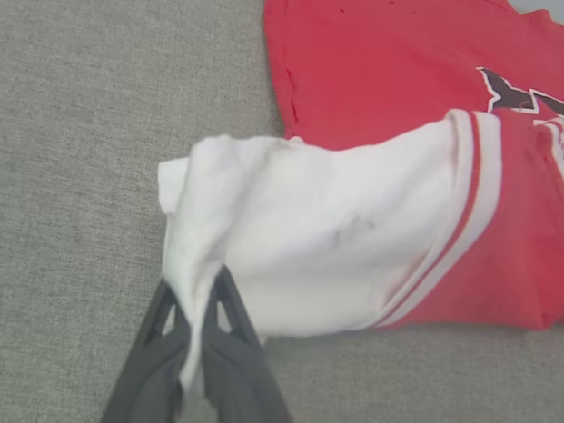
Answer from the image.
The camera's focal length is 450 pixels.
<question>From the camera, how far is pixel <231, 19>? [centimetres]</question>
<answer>27.2 cm.</answer>
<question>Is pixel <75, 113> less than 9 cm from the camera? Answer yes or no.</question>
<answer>No.</answer>
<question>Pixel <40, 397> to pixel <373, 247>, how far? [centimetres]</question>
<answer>11.8 cm.</answer>
